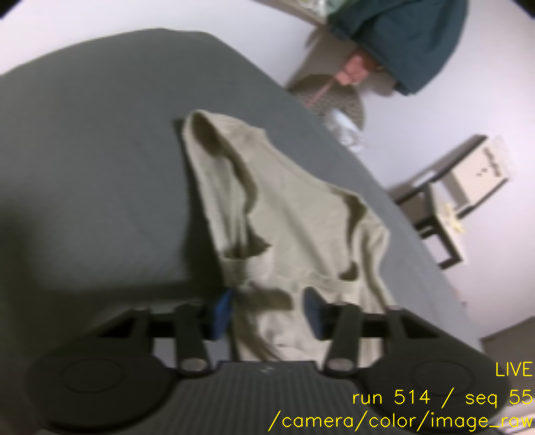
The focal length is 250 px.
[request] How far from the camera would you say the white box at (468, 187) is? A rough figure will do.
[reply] 115 cm
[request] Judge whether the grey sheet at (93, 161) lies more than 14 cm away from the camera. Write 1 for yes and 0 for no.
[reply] 1
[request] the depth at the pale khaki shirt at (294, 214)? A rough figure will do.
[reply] 29 cm
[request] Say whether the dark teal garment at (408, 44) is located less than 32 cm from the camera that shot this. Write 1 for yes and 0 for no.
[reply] 0
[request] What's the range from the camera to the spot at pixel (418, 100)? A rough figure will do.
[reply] 109 cm
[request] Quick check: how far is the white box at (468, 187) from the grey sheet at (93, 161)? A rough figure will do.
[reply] 175 cm
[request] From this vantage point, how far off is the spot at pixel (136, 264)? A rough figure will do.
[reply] 18 cm
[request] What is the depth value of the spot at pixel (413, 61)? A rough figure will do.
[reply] 76 cm
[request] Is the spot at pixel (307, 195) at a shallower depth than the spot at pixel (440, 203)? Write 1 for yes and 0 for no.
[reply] 1
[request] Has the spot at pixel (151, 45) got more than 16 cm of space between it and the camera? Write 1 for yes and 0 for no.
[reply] 1
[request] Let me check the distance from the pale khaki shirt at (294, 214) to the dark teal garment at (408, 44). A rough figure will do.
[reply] 110 cm
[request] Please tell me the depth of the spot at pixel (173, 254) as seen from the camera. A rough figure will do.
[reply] 20 cm
